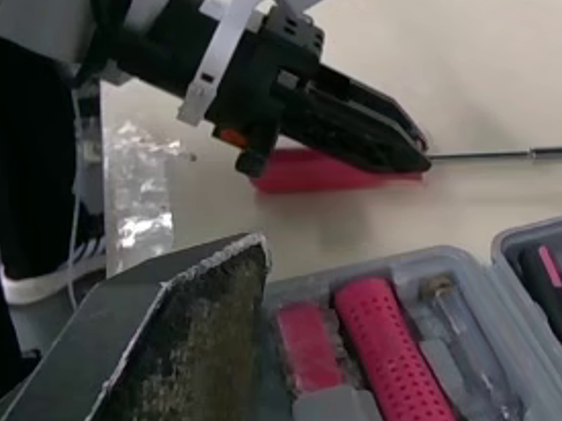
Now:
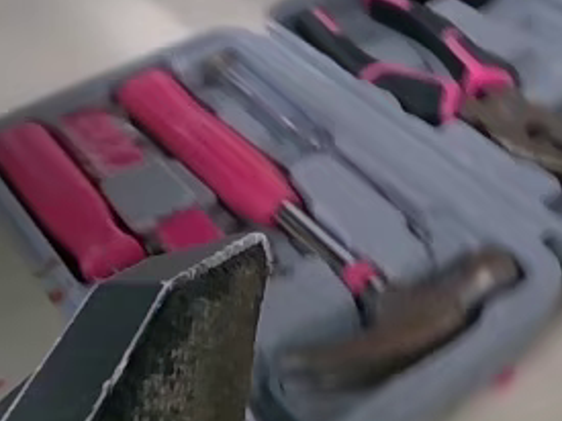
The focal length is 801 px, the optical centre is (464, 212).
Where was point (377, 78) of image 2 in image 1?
out of view
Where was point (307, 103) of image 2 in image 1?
[508, 362]
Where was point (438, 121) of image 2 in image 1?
out of view
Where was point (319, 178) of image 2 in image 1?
out of view
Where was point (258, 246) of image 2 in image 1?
on the gripper
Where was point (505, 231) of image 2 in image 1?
out of view
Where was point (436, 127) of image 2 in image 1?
out of view
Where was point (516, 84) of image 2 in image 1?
out of view
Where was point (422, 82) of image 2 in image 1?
out of view
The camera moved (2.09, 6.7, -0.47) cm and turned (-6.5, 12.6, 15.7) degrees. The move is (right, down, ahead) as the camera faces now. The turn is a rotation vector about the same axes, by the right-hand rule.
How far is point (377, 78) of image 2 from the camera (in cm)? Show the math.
Match in image 1: out of view, so can't triangulate
Depth ≈ 31.5 cm
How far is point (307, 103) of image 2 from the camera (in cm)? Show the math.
Match in image 1: (508, 362)
Lens distortion: small
With the camera's turn undone = (508, 362) rotated by (6.5, -12.6, -15.7) degrees = (360, 278)
Shift in y = 278 - 103 = 175 px
Pixels from centre = 278 - 212 = 66 px
Depth = (focal length · move down - pixels from centre · move ahead) / shift = (801 · 6.7 - 66 · (-0.47)) / 175 = (5366.7 - (-31.02)) / 175 = 5397.72 / 175 = 30.8 cm
